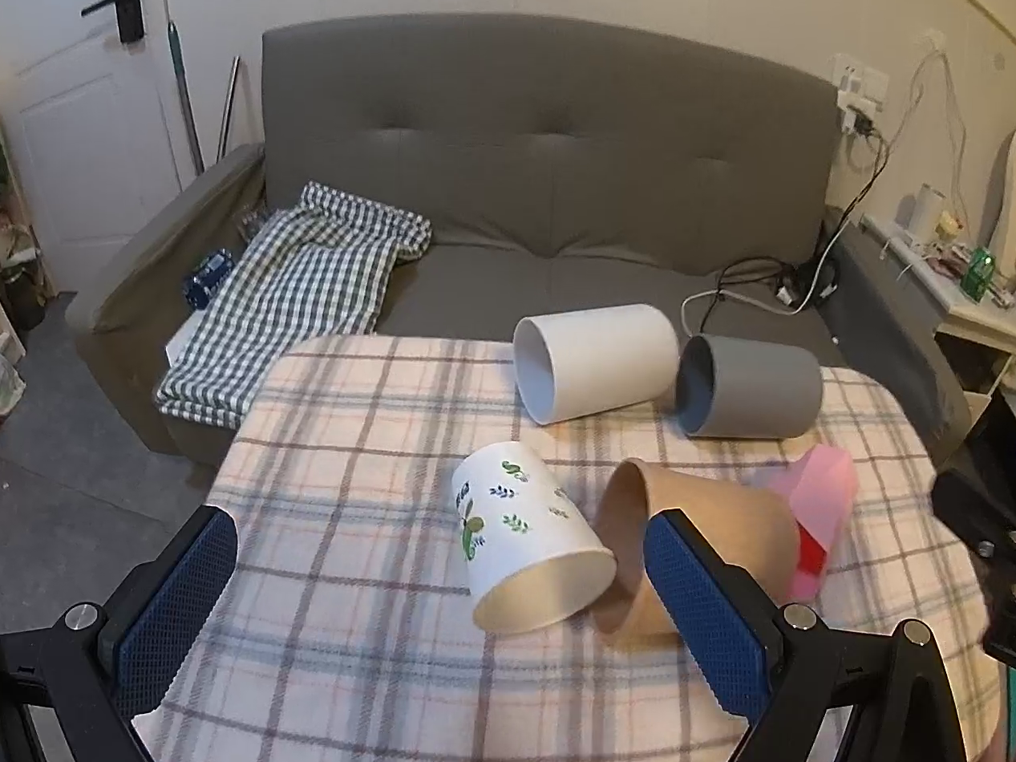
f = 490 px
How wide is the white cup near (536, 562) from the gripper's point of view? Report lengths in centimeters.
5.9 cm
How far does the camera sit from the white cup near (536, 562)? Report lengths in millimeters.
190 mm
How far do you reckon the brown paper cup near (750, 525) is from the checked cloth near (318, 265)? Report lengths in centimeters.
71.7 cm
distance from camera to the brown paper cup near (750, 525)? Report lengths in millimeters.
186 mm
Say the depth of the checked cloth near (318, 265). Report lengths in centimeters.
76.9 cm
